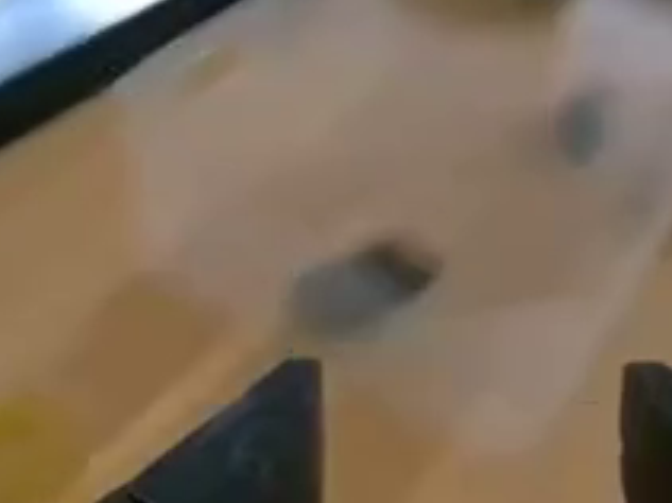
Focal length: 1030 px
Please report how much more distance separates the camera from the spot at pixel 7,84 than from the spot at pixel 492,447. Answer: 9.9cm
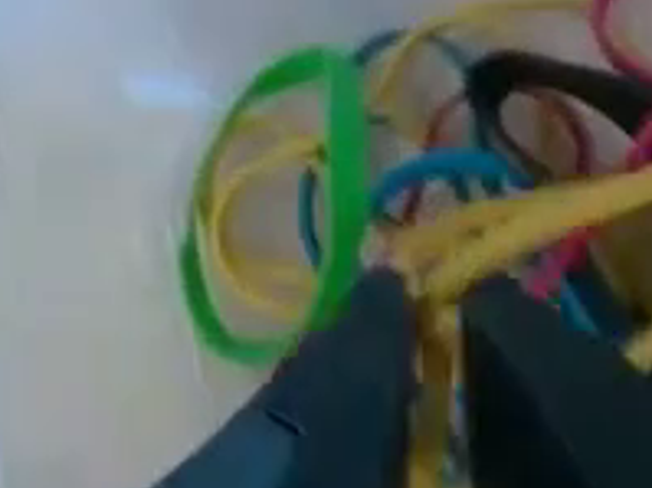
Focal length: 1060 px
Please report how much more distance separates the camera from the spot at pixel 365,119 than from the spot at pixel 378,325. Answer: 8.8cm
